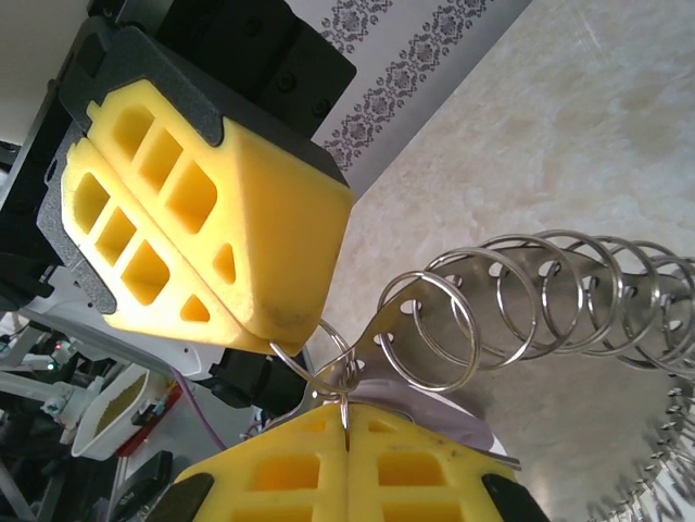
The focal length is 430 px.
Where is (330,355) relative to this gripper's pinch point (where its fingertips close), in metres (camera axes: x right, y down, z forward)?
(-0.025, 0.091, 0.509)

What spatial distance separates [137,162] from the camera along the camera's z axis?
86 mm

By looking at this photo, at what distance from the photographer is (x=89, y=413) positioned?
102.7 centimetres

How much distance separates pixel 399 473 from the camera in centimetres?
7.2

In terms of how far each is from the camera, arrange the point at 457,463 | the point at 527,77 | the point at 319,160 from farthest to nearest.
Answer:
the point at 527,77 → the point at 319,160 → the point at 457,463

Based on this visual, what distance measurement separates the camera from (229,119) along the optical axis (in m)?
0.08

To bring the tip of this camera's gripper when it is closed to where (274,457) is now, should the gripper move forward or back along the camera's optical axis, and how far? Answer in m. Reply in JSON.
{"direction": "back", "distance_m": 0.023}

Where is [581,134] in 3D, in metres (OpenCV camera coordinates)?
(0.264, -0.148, 0.478)

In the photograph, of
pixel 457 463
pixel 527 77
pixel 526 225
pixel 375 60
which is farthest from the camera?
pixel 375 60

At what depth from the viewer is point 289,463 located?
7.1 centimetres

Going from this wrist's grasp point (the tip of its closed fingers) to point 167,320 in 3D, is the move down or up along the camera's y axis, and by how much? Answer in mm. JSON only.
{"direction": "up", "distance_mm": 25}

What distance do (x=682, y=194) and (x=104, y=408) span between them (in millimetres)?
1191

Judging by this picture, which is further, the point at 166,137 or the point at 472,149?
the point at 472,149

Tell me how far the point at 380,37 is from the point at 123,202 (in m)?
0.75

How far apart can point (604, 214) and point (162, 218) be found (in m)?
0.43

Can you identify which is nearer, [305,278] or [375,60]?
[305,278]

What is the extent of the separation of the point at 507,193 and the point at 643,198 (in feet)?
0.51

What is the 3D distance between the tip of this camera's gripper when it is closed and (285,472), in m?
0.03

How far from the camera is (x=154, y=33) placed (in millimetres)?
112

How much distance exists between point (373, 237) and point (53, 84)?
1.929 ft

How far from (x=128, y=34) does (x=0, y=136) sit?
61 millimetres

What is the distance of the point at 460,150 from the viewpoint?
25.06 inches

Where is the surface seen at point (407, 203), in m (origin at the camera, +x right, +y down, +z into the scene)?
(0.093, -0.096, 0.667)

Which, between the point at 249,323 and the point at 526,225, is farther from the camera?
the point at 526,225

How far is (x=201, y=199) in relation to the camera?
84mm

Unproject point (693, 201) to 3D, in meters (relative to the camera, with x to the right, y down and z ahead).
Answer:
(0.286, -0.053, 0.350)

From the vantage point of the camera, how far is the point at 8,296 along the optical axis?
1.233 feet
